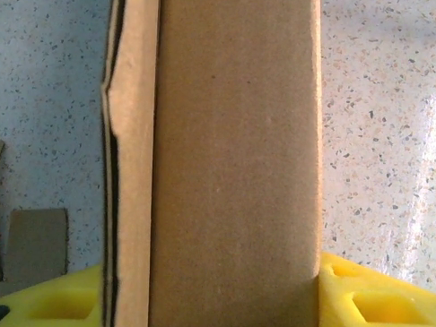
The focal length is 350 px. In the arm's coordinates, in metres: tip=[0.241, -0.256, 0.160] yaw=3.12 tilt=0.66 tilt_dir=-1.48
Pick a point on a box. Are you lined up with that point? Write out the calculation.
Box: at (230, 155)
Where the gripper would land, going straight down: (226, 273)
Offset right in the picture ≈ 0.002 m
Offset up in the picture ≈ 0.029 m
Picture right, in the arm's axes = (cos(yaw), sin(yaw)) = (cos(3.12), sin(3.12)) = (-1.000, 0.022)
Picture up, in the arm's axes = (-sin(yaw), cos(yaw)) = (-0.022, -1.000)
Move = offset right × picture right + offset up × picture up = 0.002 × (-1.000, 0.022) + 0.029 × (-0.022, -1.000) = (-0.003, -0.029) m
New position = tip + move = (0.241, -0.256) + (-0.003, -0.029) = (0.238, -0.285) m
Distance to move = √((-0.003)² + (-0.029)²) = 0.029 m
Lined up (within 0.02 m)? 0.029 ≥ 0.02, so no
